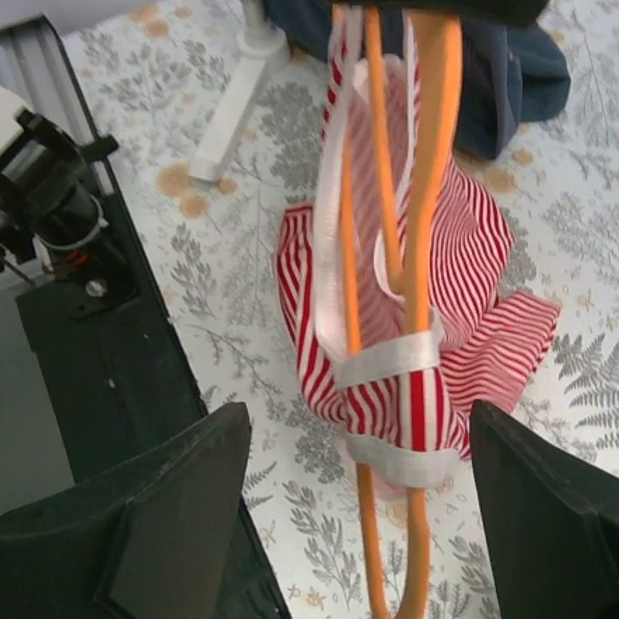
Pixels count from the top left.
1. How far left/right must the TCP travel to sit in line with the striped fabric located at [495, 339]? Use a full sentence.
I need to move sideways to line up with the striped fabric located at [495, 339], and the move is 11.1 cm to the right.
2. Tell me how much farther the gripper must advance to line up with the striped fabric located at [495, 339]. Use a full sentence.
The forward offset of the striped fabric located at [495, 339] from the gripper's fingertips along the tool axis is 21.8 cm.
